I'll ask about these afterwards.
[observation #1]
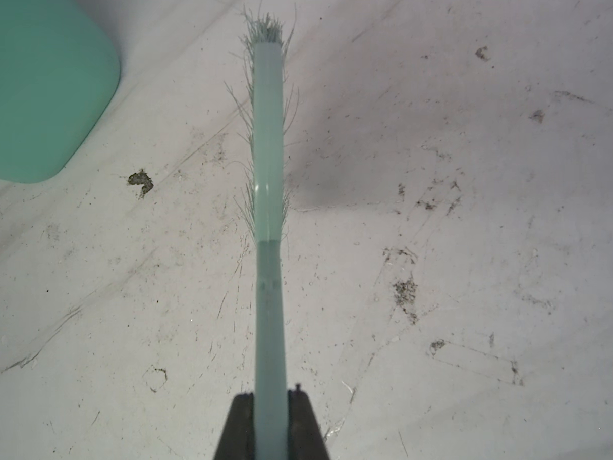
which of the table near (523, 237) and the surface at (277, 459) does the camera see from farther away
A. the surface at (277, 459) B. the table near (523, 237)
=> B.
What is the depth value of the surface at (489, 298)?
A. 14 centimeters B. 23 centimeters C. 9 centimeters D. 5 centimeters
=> B.
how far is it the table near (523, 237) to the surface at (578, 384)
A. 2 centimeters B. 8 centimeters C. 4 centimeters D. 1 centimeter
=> B.
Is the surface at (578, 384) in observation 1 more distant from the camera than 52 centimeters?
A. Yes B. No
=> B.
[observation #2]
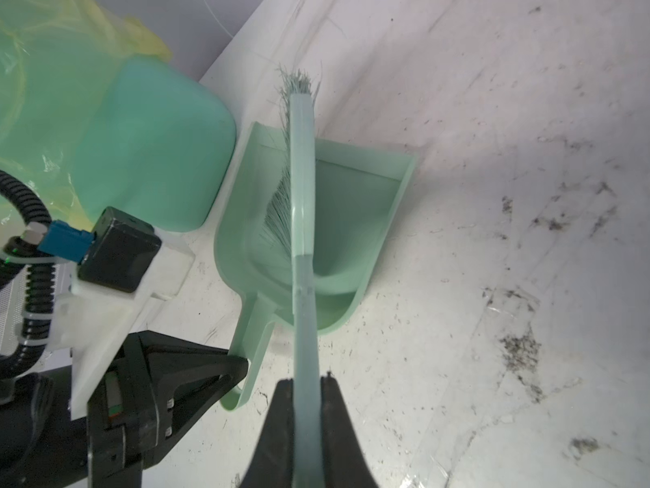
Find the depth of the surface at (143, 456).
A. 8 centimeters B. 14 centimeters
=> B.
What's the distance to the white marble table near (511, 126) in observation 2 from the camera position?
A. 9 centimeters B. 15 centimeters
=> B.
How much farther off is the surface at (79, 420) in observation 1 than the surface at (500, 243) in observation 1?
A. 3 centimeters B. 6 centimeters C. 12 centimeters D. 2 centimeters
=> B.
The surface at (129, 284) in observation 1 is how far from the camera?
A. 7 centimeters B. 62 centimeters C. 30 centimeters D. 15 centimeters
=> C.
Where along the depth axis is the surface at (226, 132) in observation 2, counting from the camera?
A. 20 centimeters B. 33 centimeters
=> B.
